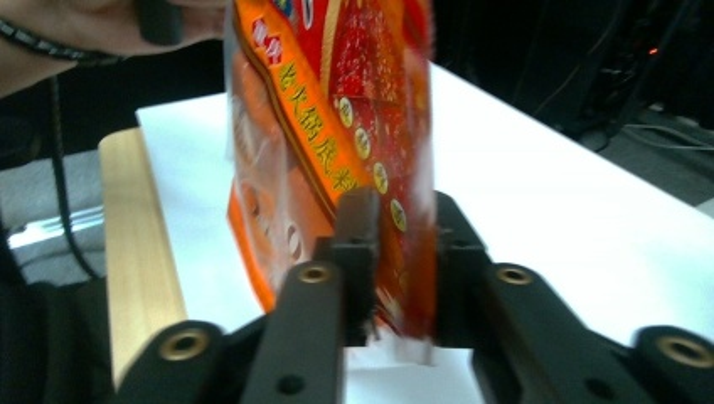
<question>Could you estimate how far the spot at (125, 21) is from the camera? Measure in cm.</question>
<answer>about 22.3 centimetres</answer>
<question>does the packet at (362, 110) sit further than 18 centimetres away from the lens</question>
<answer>no</answer>
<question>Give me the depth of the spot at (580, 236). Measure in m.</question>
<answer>about 0.358 metres</answer>
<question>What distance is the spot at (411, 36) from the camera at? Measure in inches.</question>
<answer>about 2.8 inches</answer>
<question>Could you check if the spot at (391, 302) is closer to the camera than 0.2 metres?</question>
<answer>yes</answer>
